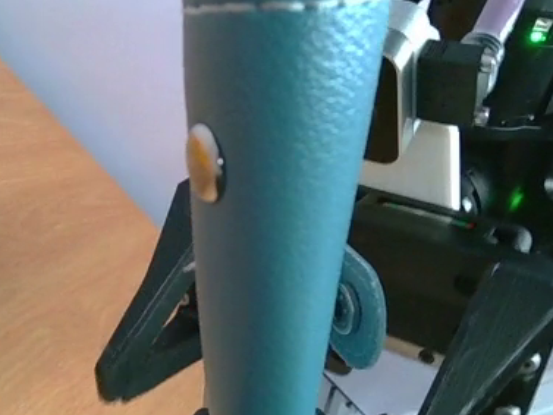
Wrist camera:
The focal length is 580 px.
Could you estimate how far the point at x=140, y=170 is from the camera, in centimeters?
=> I'd estimate 76.1 cm.
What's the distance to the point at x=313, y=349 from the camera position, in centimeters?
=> I'd say 6.0 cm.
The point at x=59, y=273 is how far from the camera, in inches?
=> Roughly 20.9 in from the viewpoint.
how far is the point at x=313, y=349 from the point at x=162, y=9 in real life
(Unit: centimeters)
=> The distance is about 73.3 cm.
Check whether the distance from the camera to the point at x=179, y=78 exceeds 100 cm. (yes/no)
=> no
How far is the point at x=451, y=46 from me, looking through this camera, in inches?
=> 6.0 in from the camera.
